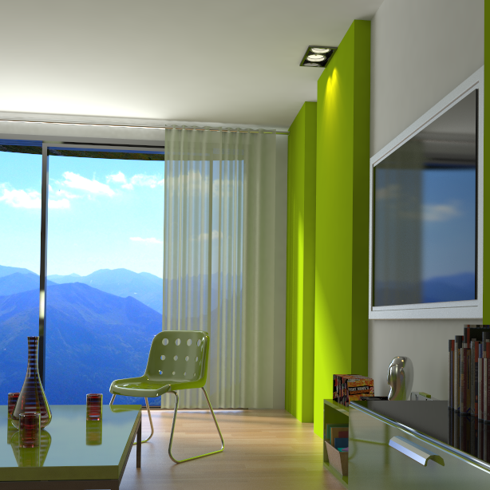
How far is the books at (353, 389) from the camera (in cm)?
384.9
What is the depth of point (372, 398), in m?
3.405
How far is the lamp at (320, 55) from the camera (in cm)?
483.3
